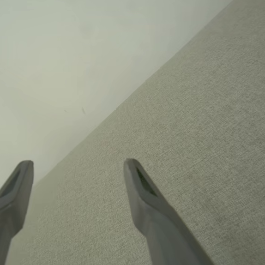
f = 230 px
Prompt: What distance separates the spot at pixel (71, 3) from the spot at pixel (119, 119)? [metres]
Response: It's about 0.293 m.

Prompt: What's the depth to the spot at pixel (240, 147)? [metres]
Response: It's about 0.206 m away.

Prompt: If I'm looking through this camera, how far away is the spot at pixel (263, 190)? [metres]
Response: Somewhere near 0.174 m.

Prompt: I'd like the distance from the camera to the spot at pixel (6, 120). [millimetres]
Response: Its depth is about 573 mm.

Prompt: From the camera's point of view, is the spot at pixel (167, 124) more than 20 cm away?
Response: Yes.

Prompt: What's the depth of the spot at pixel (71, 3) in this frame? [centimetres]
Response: Estimated at 49.6 cm.

